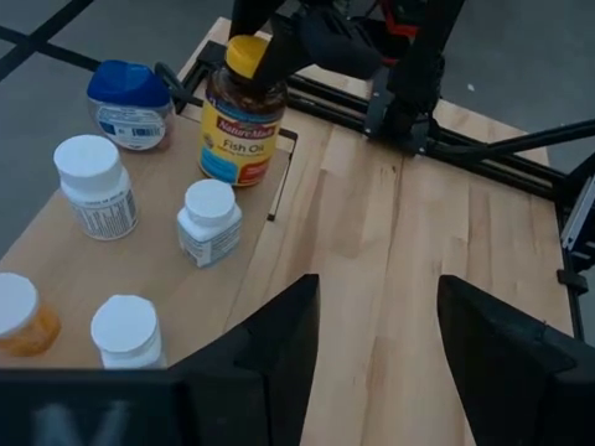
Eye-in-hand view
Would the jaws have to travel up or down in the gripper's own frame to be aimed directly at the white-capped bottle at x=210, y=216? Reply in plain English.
In the end effector's frame, the vertical direction toward the white-capped bottle at x=210, y=216 is down.

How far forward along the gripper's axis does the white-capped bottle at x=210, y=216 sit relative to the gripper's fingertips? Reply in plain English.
About 20.9 cm.

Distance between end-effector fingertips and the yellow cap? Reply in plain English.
29.0 cm from the fingertips.

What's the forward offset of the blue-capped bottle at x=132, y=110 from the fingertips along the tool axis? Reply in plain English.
The blue-capped bottle at x=132, y=110: 29.4 cm.

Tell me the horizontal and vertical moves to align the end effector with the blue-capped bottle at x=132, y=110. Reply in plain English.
21.6 cm left and 3.0 cm up should do it.

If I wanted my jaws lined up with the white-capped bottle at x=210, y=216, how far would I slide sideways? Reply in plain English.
Estimate: 12.2 cm left.

